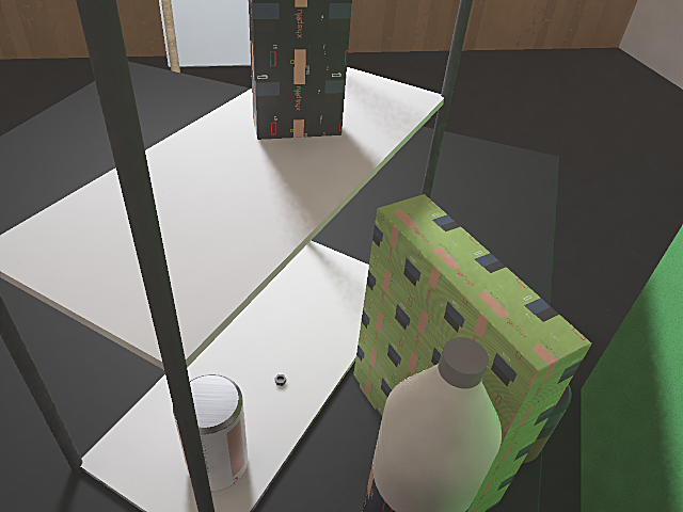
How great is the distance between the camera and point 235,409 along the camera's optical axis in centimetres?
51.7

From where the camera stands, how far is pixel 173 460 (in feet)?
1.975

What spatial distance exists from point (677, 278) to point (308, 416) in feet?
2.983

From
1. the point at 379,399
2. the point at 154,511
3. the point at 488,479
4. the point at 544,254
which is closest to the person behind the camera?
the point at 488,479

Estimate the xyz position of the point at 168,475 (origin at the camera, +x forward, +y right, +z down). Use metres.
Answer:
(0.589, -0.188, 0.237)

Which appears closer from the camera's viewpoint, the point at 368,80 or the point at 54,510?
the point at 54,510

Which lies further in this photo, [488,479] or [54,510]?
[54,510]

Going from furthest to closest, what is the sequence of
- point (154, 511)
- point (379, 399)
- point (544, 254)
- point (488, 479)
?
1. point (544, 254)
2. point (379, 399)
3. point (154, 511)
4. point (488, 479)

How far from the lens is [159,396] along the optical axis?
661mm

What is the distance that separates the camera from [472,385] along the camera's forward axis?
353 millimetres

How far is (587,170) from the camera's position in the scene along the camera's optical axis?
8.378 ft

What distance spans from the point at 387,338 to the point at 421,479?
21.6 centimetres

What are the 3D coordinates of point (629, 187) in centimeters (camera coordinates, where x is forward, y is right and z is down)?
(246.7, 130.3, -31.2)

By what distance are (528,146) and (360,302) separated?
2169mm

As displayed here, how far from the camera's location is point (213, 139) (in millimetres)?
531

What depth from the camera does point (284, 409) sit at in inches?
25.98

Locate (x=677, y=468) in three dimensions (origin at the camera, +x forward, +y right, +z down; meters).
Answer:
(0.936, 0.577, 0.366)

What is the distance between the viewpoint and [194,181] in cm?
47.6

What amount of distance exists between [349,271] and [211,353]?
0.250 metres

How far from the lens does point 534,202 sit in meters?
1.044

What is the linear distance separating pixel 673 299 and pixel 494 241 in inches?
19.09

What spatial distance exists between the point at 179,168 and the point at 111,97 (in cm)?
29.1
